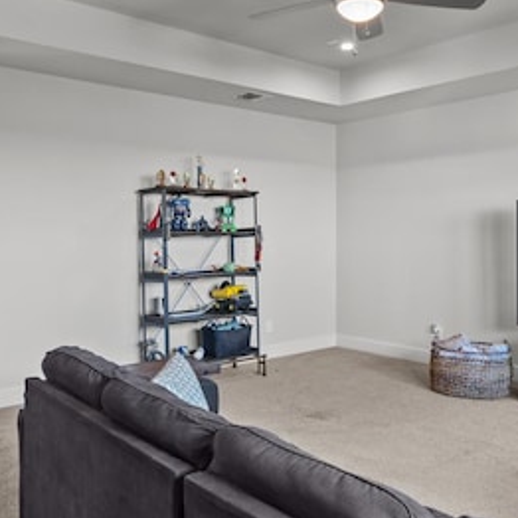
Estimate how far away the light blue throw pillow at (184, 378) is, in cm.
263.1
